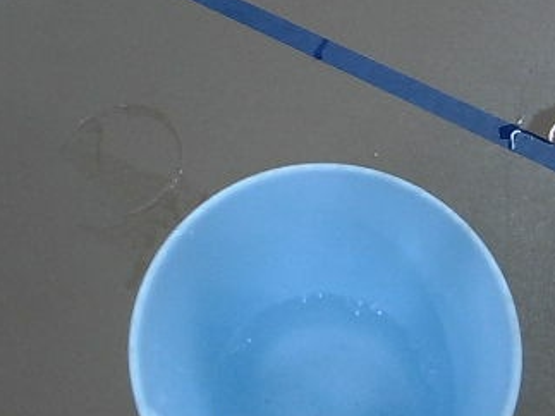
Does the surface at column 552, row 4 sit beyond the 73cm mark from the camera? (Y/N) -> N
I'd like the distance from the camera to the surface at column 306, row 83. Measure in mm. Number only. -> 287
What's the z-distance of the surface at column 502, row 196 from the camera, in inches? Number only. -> 10
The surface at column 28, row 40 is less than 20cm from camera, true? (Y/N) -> N
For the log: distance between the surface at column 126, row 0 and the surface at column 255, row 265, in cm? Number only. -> 16
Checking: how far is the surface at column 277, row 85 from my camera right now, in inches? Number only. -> 11
